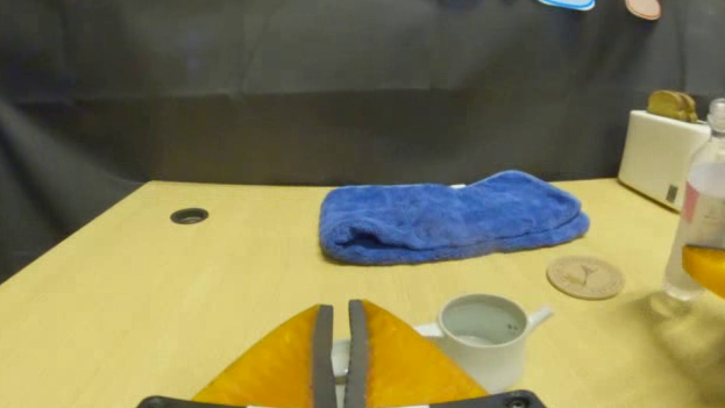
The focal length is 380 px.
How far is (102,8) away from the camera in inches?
17.29

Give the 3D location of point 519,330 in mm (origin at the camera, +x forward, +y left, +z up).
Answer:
(232, -109, -105)

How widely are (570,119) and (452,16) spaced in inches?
13.37

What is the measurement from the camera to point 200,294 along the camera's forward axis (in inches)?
13.28

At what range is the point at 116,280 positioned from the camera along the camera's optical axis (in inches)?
12.94

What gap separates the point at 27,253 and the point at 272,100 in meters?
0.719

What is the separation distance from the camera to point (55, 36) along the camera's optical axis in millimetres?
433

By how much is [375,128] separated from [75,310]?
539mm

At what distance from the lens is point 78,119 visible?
528 millimetres

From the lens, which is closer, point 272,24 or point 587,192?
point 272,24

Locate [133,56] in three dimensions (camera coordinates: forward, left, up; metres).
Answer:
(0.499, 0.392, 0.272)

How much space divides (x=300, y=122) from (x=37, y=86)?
20.85 inches

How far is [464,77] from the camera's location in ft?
1.979

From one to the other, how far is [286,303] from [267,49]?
453mm

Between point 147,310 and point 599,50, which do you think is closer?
point 147,310

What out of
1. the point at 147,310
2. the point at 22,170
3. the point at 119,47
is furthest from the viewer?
the point at 22,170

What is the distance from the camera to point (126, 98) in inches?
20.95

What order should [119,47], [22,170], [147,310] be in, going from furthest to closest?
[22,170] > [119,47] > [147,310]

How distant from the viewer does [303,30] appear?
541 mm

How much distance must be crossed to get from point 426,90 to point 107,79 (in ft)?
1.870

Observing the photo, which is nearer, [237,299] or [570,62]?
[237,299]

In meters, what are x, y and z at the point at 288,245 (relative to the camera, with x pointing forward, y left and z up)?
(0.455, 0.091, -0.061)

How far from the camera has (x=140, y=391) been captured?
202 millimetres
